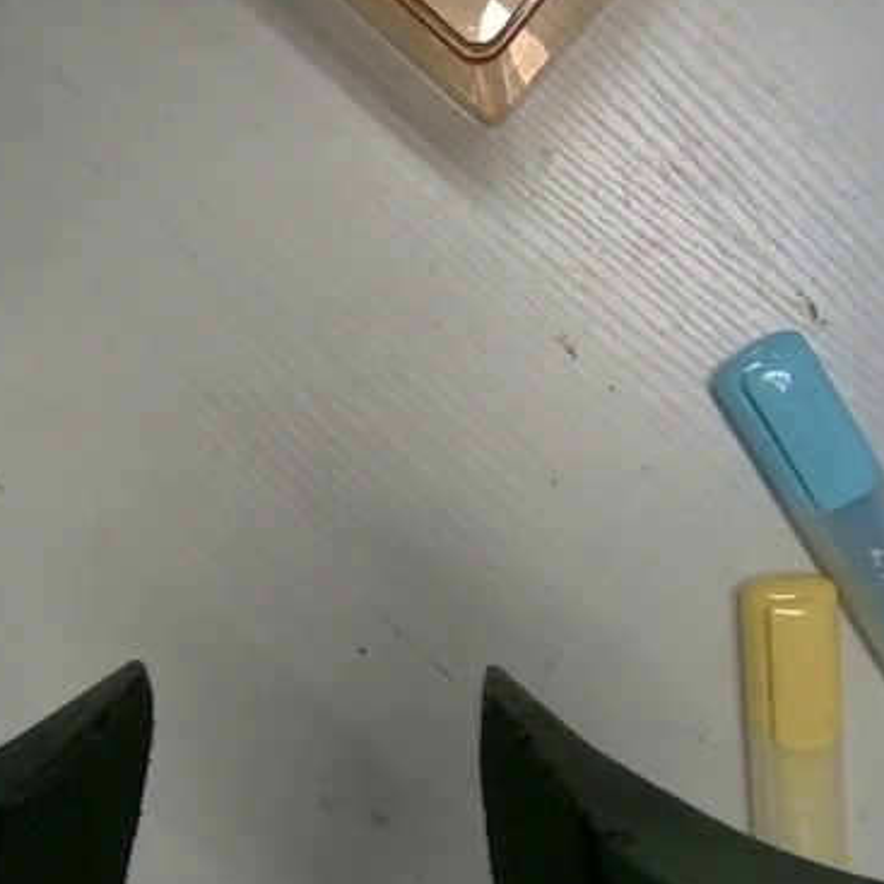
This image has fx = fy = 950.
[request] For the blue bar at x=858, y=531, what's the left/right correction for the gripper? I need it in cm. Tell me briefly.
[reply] Roughly 13.3 cm to the right.
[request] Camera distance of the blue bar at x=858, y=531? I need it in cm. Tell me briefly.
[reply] It's about 23.6 cm away.
